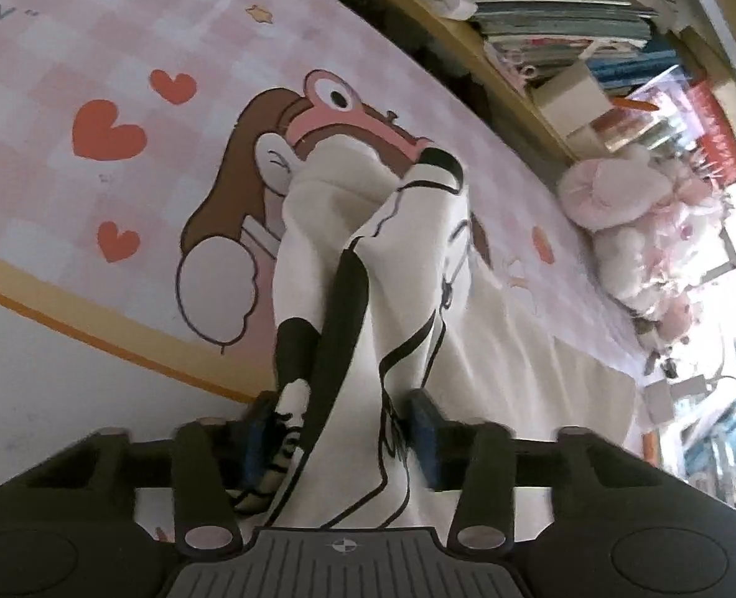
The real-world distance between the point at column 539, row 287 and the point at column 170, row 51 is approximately 311 millimetres.
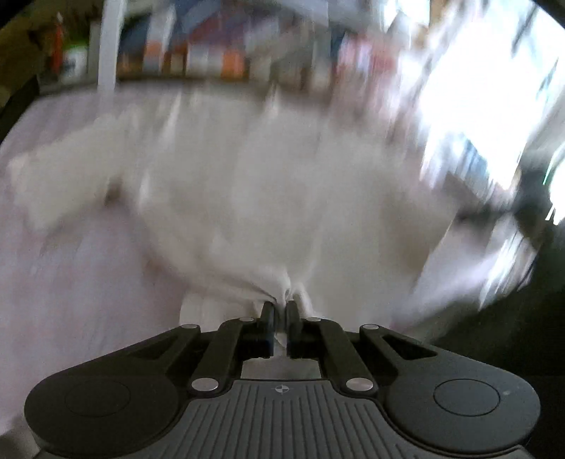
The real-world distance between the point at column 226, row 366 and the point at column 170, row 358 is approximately 17 millimetres.
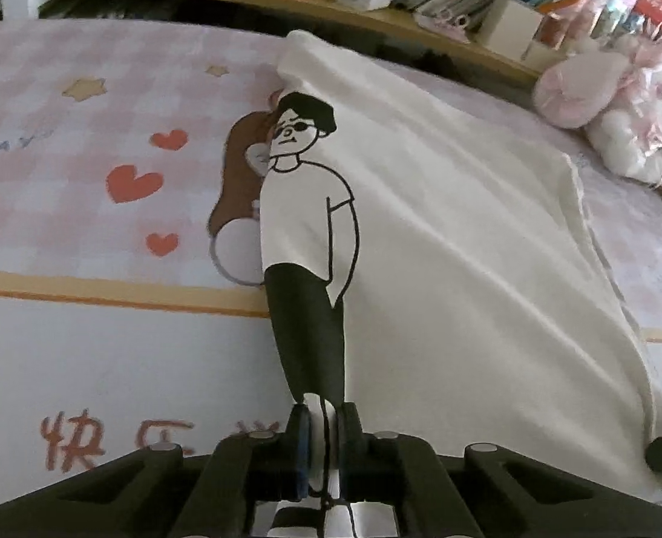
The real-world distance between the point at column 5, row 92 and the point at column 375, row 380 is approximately 340 millimetres.
